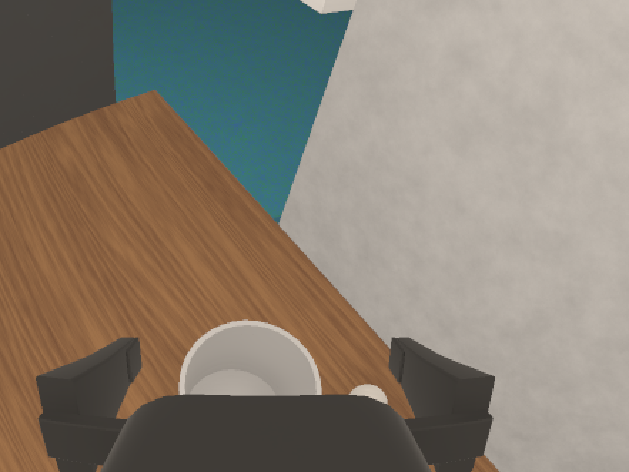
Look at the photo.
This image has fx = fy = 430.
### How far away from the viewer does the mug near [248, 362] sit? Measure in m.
0.286

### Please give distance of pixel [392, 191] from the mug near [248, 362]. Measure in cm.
52.8

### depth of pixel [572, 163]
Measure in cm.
48.8

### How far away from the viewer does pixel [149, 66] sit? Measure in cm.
154.1

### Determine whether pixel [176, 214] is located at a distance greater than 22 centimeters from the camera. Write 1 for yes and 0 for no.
1

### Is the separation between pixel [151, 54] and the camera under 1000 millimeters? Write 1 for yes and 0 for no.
0

